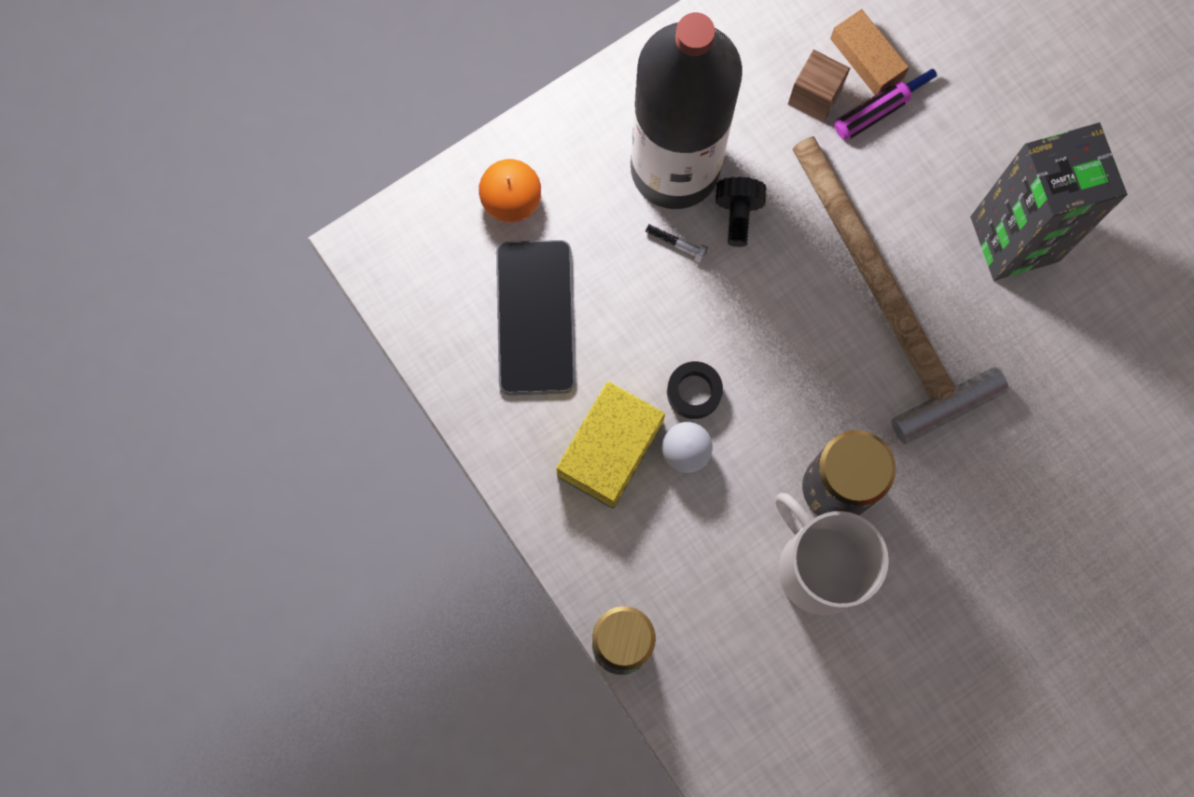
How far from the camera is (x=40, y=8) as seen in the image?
8.377 feet

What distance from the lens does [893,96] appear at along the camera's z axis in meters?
1.541

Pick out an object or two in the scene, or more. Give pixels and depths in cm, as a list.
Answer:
- bottle (683, 111): 130.7 cm
- box (1048, 201): 133.4 cm

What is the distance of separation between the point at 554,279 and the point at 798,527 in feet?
1.078

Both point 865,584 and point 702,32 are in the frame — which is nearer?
point 702,32

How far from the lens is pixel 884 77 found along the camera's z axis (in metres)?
1.539

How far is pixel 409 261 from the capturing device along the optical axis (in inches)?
60.22

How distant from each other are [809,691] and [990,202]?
47.9 centimetres

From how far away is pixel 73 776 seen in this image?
2315 mm

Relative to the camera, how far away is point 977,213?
1.517m

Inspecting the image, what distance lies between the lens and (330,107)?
2521 millimetres

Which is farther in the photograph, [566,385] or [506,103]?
[506,103]

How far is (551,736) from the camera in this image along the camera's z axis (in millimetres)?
2329

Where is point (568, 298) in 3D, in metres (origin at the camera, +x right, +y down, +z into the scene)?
(-0.027, -0.095, 1.514)

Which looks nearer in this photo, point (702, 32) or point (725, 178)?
point (702, 32)

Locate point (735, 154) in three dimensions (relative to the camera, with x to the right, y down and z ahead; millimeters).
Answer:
(135, -238, 1552)

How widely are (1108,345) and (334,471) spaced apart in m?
1.264

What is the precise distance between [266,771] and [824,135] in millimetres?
1308
